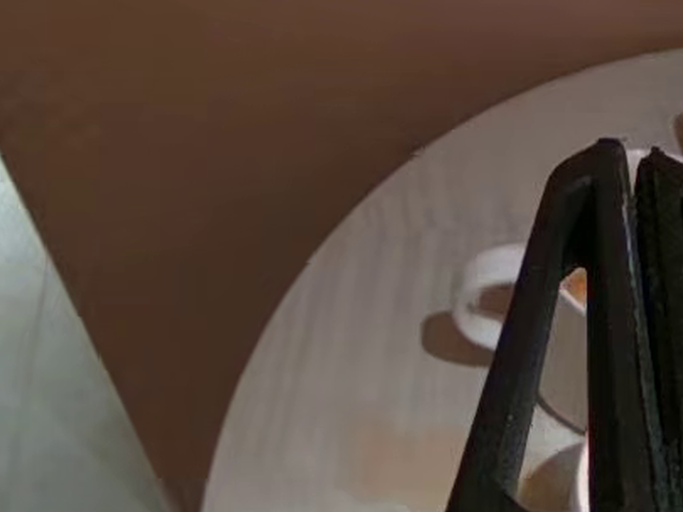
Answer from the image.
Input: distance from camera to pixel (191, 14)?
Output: That's 62.6 cm.
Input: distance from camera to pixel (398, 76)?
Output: That's 66.4 cm.
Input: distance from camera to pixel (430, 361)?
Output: That's 52.5 cm.
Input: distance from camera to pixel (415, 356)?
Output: That's 52.6 cm.
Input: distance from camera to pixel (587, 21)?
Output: That's 62.9 cm.
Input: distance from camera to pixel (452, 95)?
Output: That's 67.6 cm.
